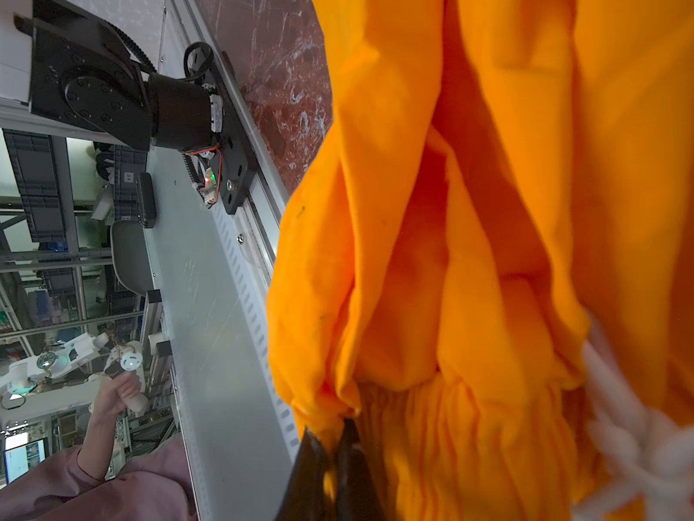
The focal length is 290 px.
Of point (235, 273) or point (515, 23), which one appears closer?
point (515, 23)

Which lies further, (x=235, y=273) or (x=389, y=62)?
(x=235, y=273)

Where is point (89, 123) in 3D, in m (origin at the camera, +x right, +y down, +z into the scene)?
(-0.215, -0.106, 0.229)

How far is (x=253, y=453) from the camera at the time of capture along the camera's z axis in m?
0.304

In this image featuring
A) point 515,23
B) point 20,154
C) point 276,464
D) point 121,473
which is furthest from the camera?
point 20,154

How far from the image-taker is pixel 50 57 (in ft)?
0.626

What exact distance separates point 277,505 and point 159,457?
62.1 cm

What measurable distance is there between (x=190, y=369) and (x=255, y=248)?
33.2 cm

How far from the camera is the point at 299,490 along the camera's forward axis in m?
0.064

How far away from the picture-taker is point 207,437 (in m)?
0.427

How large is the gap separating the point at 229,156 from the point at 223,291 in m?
0.146

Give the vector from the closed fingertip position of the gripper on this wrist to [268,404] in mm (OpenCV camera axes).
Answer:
(-67, 76, 177)

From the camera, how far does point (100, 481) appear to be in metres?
0.632

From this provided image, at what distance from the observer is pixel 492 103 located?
6.9cm

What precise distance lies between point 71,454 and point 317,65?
3.085 ft

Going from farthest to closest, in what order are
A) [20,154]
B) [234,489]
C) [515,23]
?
[20,154]
[234,489]
[515,23]

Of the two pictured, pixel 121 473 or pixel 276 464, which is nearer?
pixel 276 464

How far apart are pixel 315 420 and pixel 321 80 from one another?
0.191 m

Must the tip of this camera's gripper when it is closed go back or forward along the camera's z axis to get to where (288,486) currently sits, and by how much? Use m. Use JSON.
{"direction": "back", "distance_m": 0.027}

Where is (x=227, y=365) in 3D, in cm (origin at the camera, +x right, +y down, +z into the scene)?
(-14.6, 11.9, 34.5)

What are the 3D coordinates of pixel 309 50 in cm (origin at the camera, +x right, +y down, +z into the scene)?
(-2.7, -13.5, 20.1)

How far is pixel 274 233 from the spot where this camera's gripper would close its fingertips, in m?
0.181

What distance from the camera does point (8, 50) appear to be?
17.8 cm

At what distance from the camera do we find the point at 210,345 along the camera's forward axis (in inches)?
15.37

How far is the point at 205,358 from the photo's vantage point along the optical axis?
411 mm

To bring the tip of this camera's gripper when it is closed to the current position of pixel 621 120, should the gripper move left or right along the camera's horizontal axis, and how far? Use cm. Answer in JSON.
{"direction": "right", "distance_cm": 6.4}

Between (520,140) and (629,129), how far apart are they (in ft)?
0.066
